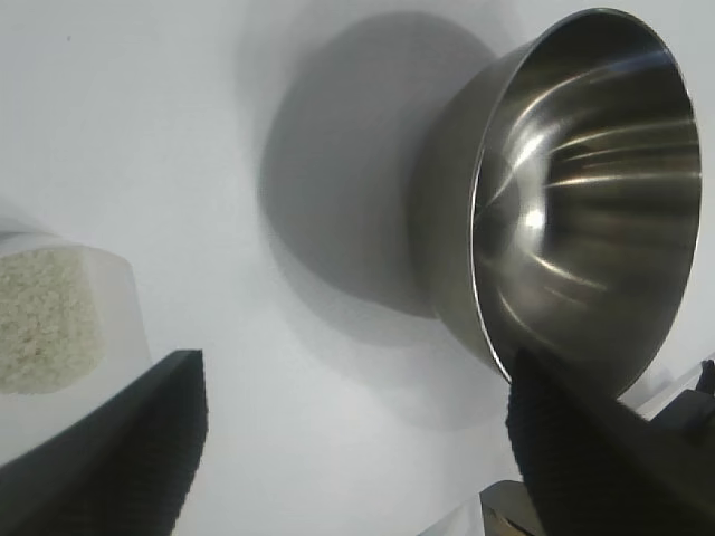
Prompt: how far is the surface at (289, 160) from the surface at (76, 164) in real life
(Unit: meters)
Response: 0.103 meters.

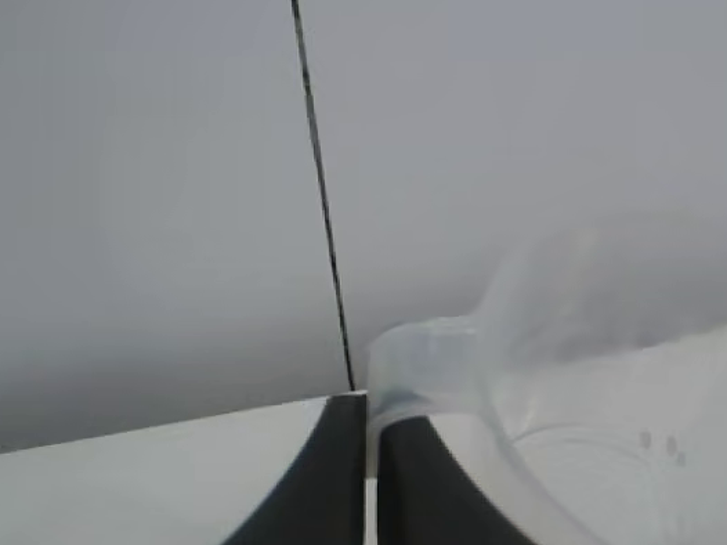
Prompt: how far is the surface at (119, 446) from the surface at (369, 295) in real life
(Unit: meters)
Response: 0.210 meters.

